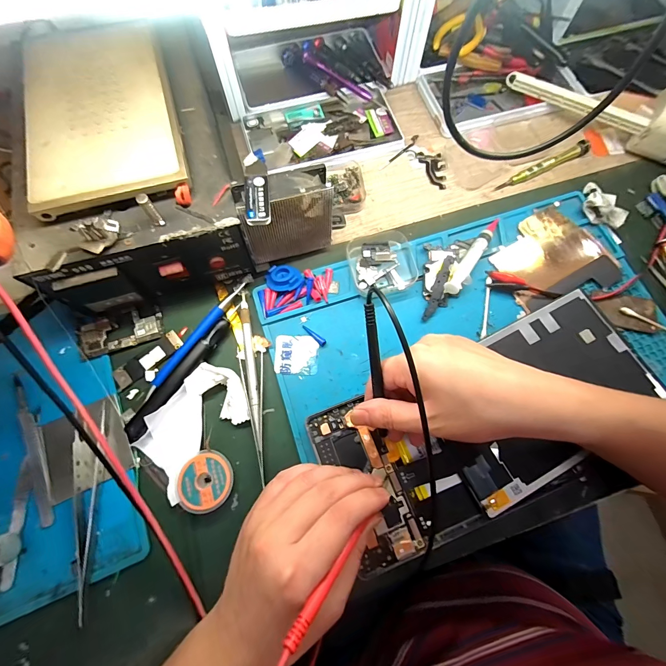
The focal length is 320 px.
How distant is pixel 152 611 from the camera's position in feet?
0.789

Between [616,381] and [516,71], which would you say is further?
[516,71]

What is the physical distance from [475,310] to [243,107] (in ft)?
1.135

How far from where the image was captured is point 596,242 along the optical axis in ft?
1.103

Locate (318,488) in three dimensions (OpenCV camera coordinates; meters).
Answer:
(-0.010, 0.109, 0.226)

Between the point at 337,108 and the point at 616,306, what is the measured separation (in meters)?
0.381

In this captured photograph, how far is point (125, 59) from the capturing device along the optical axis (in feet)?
0.886

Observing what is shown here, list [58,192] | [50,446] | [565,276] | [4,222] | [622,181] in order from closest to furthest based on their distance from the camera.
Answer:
[4,222] → [58,192] → [50,446] → [565,276] → [622,181]

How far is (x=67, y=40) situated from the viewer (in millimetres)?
274

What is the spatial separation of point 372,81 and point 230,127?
179 mm

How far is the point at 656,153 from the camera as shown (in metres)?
0.365

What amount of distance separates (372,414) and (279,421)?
9.3cm

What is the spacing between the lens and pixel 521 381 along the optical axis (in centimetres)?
20.0

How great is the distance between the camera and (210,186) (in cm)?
25.9

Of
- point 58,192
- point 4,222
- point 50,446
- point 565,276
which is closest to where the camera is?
point 4,222

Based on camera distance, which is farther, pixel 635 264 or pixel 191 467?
pixel 635 264

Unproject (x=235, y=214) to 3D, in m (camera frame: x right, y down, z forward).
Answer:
(-0.076, -0.092, 0.252)

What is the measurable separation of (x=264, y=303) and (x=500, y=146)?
1.096ft

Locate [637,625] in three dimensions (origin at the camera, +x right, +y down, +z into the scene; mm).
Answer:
(810, 779, 863)

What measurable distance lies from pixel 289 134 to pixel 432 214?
194 mm

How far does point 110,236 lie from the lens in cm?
23.7

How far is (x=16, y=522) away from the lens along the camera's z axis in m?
0.253

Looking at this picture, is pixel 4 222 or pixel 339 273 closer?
pixel 4 222
